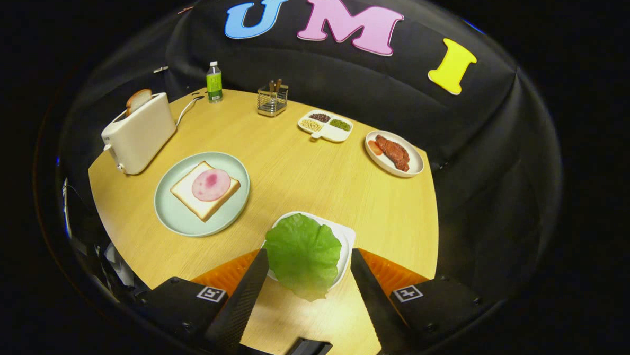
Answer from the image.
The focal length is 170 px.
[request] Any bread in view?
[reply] Yes.
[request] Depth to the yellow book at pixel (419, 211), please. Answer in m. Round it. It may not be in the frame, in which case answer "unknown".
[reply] unknown
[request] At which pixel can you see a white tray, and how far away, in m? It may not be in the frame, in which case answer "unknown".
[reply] (347, 236), 0.29m
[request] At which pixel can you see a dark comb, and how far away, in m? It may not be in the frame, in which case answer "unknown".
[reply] unknown
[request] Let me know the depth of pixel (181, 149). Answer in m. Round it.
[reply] Approx. 0.38m.
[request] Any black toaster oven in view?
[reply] No.
